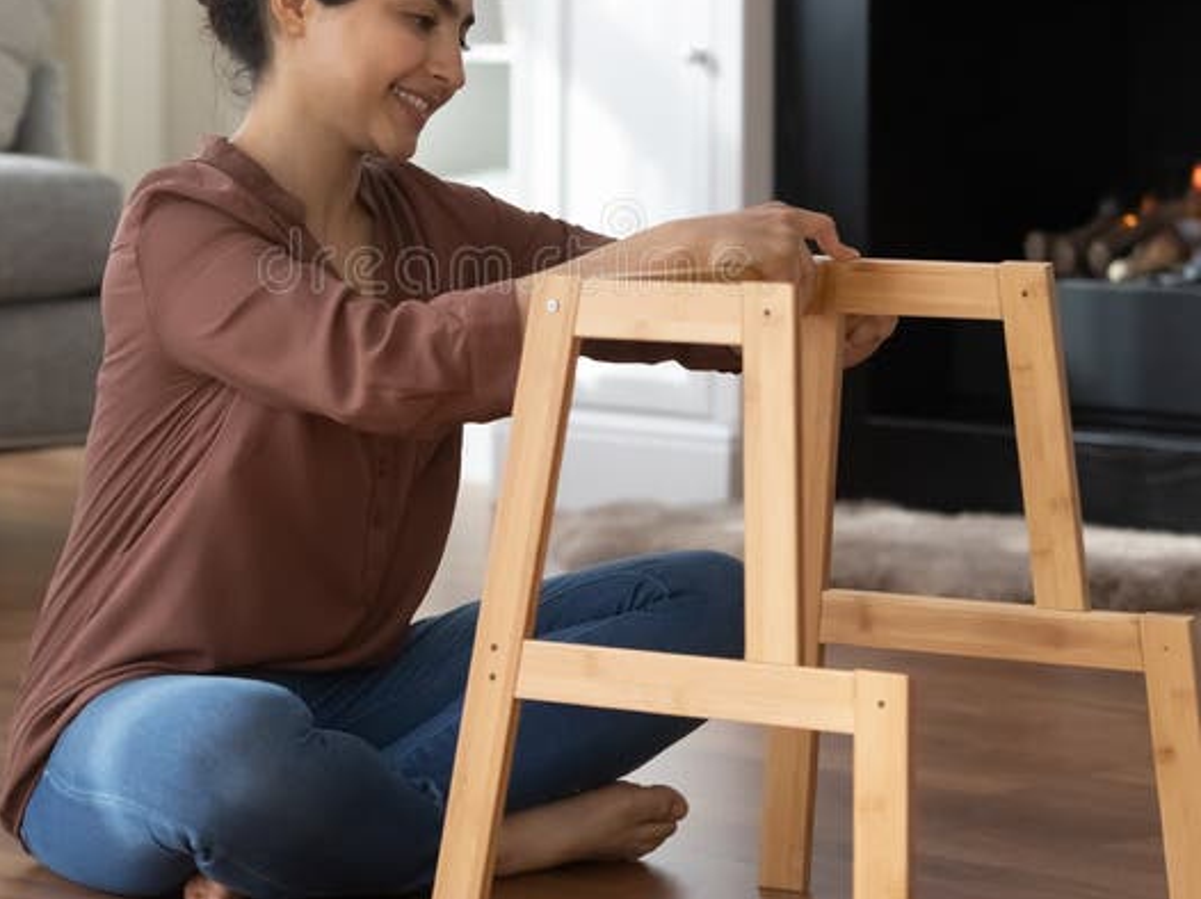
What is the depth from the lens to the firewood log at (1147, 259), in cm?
395.3
